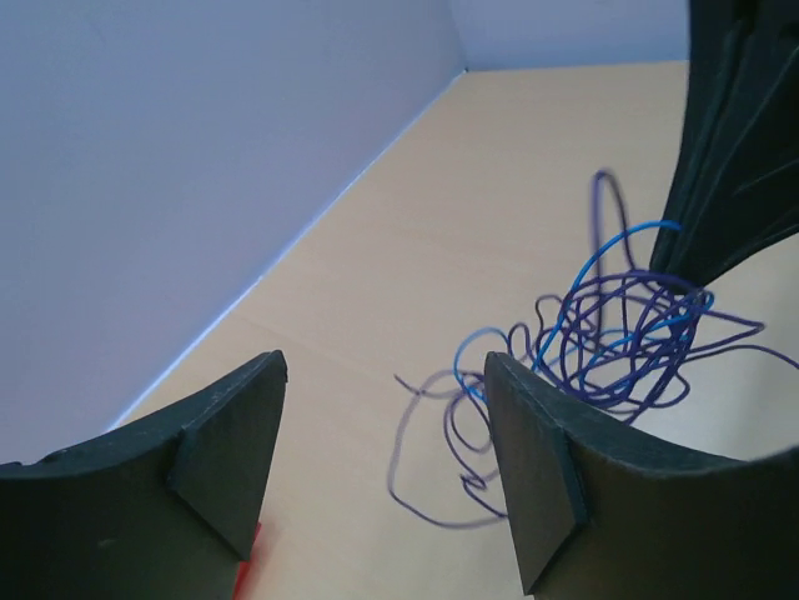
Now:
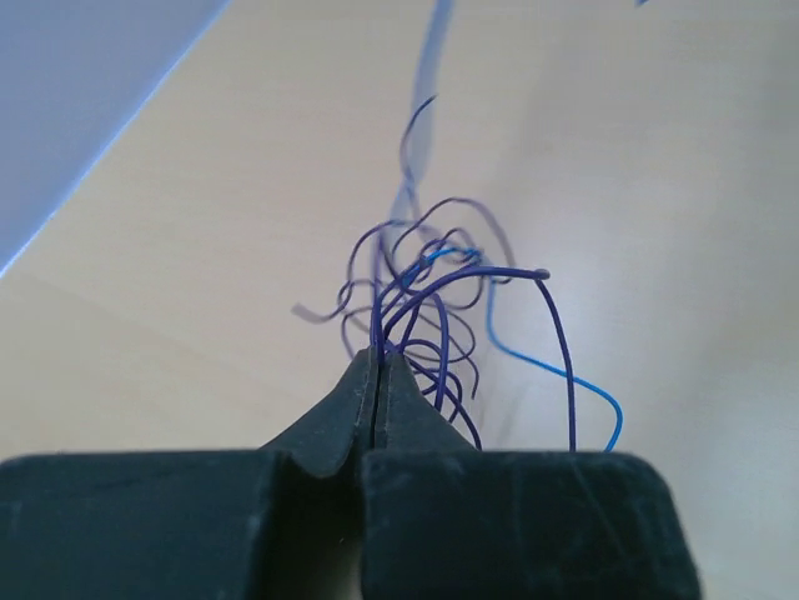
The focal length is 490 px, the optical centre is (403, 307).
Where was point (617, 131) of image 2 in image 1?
hidden
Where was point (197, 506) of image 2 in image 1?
on the gripper
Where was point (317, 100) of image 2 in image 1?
[462, 208]
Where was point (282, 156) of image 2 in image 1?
[433, 247]
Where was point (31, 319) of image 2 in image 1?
[235, 352]
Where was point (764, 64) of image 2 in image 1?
out of view
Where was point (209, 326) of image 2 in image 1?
[371, 365]
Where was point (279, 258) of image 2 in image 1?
[428, 319]
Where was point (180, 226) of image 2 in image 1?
[351, 293]
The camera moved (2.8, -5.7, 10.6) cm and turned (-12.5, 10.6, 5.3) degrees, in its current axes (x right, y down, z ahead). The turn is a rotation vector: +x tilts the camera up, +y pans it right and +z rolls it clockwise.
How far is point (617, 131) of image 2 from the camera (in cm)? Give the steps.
In image 1: hidden, so can't triangulate
Estimated depth ≈ 36.1 cm
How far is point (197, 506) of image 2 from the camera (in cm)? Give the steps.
In image 1: it moves with the camera, so can't triangulate
Estimated depth ≈ 3.1 cm
